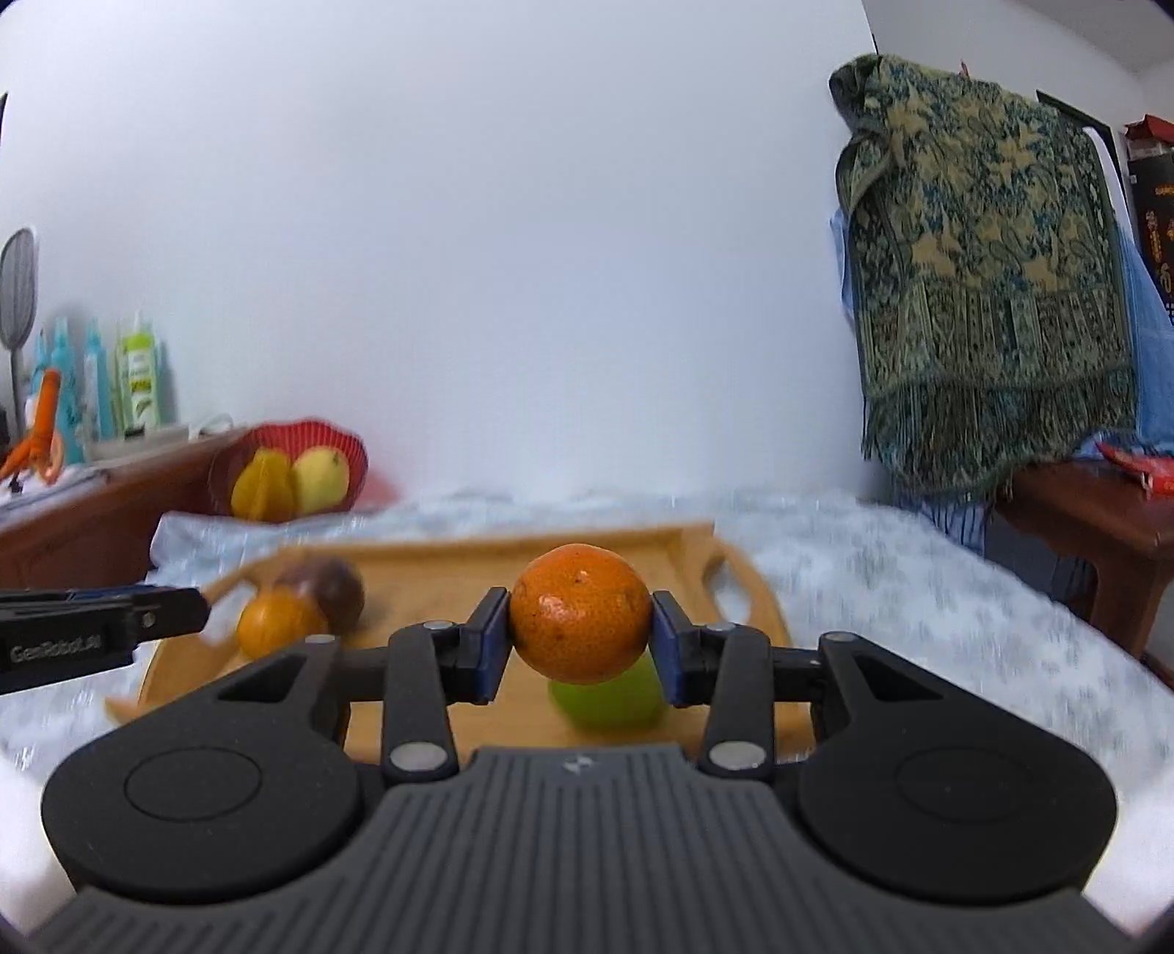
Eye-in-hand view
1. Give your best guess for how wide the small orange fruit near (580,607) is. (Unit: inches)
1.3
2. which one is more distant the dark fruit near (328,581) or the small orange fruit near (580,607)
dark fruit
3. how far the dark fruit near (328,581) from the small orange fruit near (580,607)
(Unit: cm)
25.5
